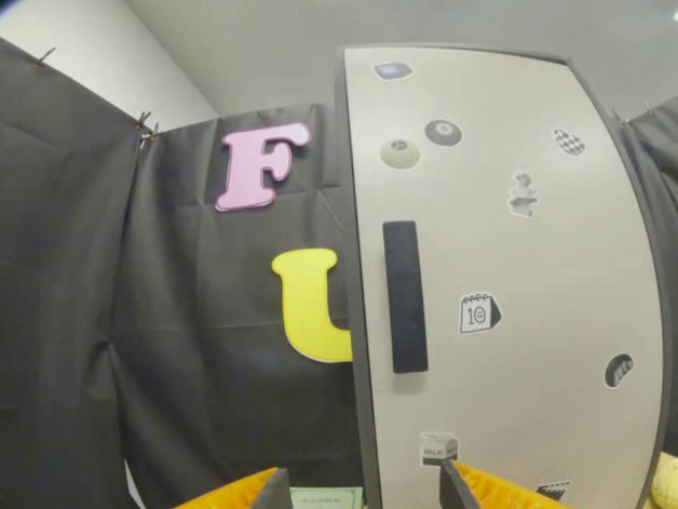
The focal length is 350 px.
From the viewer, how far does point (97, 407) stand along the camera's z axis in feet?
2.296

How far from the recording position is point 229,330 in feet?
2.824

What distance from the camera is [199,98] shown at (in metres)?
2.242

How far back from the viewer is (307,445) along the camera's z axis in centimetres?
74.6

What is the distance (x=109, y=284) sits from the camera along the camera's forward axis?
90.2cm

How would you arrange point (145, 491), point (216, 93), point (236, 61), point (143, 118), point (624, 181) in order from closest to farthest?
point (624, 181) → point (145, 491) → point (143, 118) → point (236, 61) → point (216, 93)

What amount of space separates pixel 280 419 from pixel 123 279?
2.210 ft

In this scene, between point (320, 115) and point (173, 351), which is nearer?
point (173, 351)

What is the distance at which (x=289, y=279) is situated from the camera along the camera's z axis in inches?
34.81

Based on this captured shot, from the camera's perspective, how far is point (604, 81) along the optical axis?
152.2 centimetres

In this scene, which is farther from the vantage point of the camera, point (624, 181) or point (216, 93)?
point (216, 93)

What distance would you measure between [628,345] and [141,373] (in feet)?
3.593

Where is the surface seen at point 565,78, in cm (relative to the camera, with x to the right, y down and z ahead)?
(35.4, -34.7, 40.4)

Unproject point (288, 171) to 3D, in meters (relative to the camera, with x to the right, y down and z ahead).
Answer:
(-0.159, -0.298, 1.050)

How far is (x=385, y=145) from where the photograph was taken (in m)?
0.393

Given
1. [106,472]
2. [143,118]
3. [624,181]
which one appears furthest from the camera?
[143,118]

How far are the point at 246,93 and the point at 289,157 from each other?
182.0 cm

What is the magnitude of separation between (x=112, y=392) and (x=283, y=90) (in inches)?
97.85

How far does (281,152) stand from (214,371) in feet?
2.533

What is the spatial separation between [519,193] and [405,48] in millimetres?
350

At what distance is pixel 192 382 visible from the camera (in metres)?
0.817

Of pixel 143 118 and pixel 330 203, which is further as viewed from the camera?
pixel 143 118

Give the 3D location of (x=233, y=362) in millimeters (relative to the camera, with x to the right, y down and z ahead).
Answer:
(-278, 309, 824)
